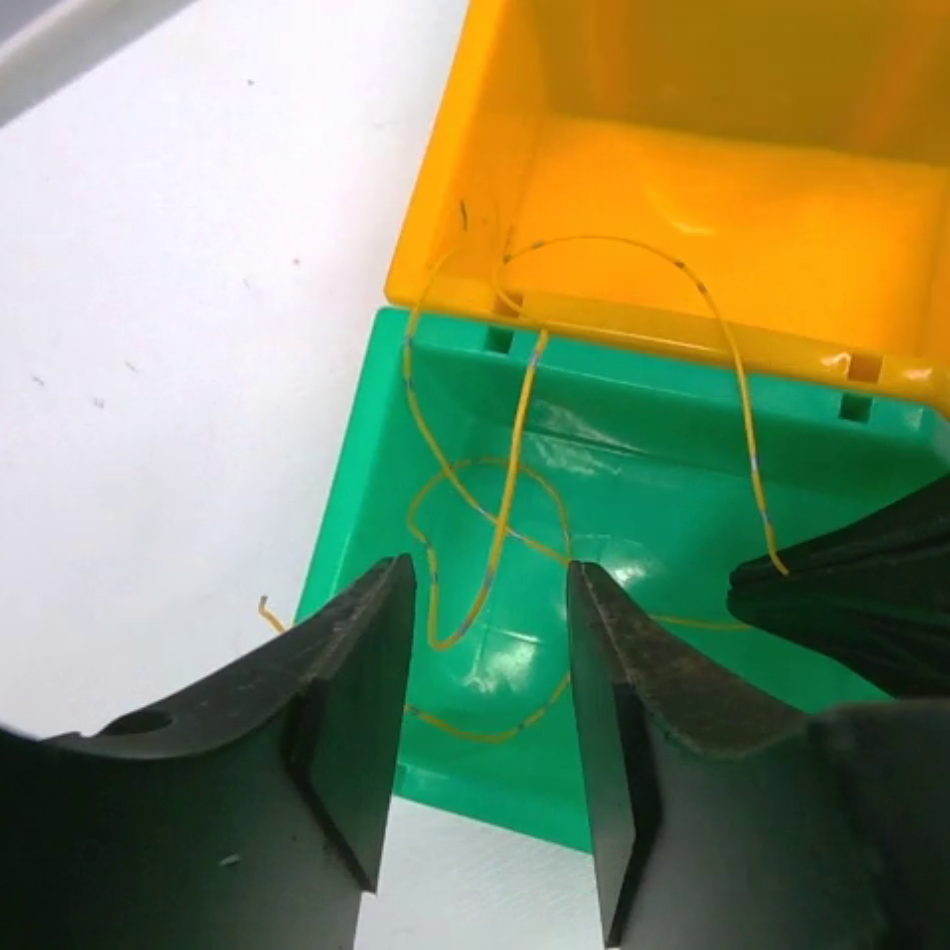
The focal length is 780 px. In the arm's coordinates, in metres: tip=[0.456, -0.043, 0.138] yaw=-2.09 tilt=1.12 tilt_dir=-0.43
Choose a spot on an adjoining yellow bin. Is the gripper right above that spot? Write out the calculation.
Adjoining yellow bin: at (851, 159)
Where the gripper would land: (565, 611)
Gap right in the image ≈ 0.103 m
Gap up in the image ≈ 0.154 m
Image right, in the arm's axes = (cos(yaw), sin(yaw)) = (cos(-2.09), sin(-2.09)) = (-0.496, -0.868)
Image up, in the arm's axes = (-sin(yaw), cos(yaw)) = (0.868, -0.496)
Move = gap right * image right + gap up * image up = 0.103 * (-0.496, -0.868) + 0.154 * (0.868, -0.496) = (0.083, -0.166) m
Target = tip + move = (0.456, -0.043) + (0.083, -0.166) = (0.539, -0.209) m
Distance to move = sqrt(0.083^2 + (-0.166)^2) = 0.186 m
Lined up (within 0.02 m)? 0.186 >= 0.02, so no
